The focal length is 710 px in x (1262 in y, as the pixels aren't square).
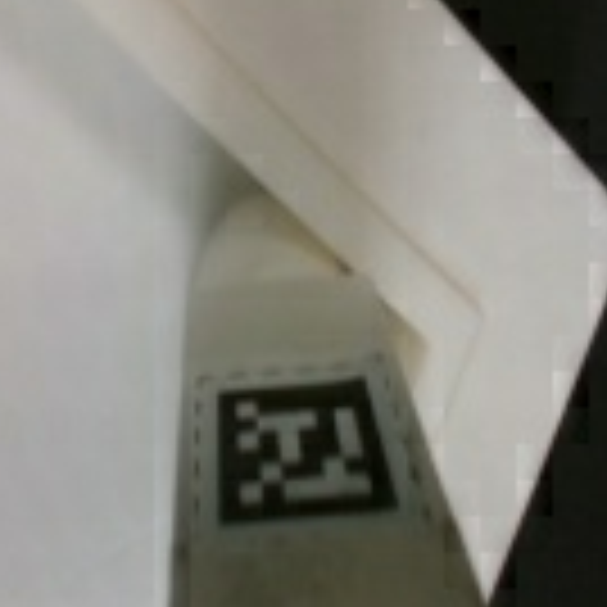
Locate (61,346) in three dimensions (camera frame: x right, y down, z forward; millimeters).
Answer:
(-48, 5, 141)

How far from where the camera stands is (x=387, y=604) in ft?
0.209

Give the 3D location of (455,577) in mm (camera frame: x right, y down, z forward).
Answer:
(14, 14, 66)

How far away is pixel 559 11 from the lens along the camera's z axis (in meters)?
0.150

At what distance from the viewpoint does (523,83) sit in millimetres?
151

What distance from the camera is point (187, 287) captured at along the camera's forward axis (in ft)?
0.471

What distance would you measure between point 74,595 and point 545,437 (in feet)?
0.323

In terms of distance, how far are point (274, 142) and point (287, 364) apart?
0.032 metres

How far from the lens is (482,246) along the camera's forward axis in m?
0.126

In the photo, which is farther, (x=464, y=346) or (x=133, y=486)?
(x=133, y=486)

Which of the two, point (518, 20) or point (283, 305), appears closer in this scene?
point (283, 305)

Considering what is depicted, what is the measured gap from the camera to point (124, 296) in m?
0.142

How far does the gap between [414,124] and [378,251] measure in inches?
0.52

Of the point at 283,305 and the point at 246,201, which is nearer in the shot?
the point at 283,305

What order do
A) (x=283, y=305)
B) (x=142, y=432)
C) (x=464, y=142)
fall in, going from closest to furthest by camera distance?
(x=283, y=305), (x=464, y=142), (x=142, y=432)

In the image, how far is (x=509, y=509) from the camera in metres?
0.137

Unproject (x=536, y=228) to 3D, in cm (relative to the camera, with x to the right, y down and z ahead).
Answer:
(4.1, -0.7, 12.7)

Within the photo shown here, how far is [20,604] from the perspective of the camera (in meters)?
0.150

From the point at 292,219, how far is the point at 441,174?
0.027 metres

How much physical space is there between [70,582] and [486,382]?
89 mm

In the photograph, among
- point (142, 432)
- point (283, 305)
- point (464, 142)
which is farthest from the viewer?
point (142, 432)

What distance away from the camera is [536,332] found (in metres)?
0.131

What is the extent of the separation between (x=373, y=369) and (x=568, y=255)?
0.056m
